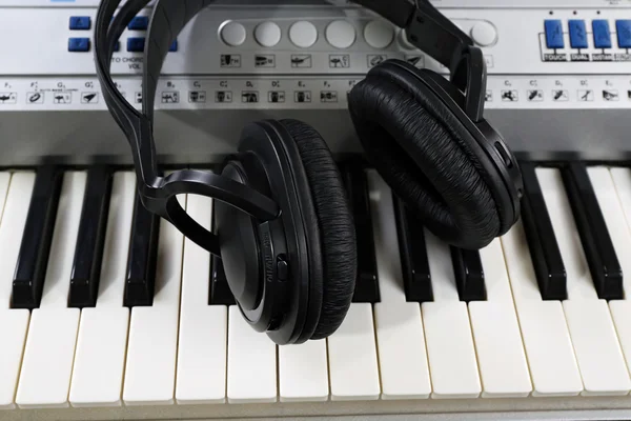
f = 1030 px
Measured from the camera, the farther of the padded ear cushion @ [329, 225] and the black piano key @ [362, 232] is the black piano key.
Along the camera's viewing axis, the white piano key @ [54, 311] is 51.4 centimetres out.
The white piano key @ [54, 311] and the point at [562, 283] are 25.9 centimetres apart.
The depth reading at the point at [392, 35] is 55.8 centimetres.
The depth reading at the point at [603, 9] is 56.1 centimetres.
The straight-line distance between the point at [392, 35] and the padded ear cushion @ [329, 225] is 14.9 centimetres.
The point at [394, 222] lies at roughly 55.1 centimetres from the camera.
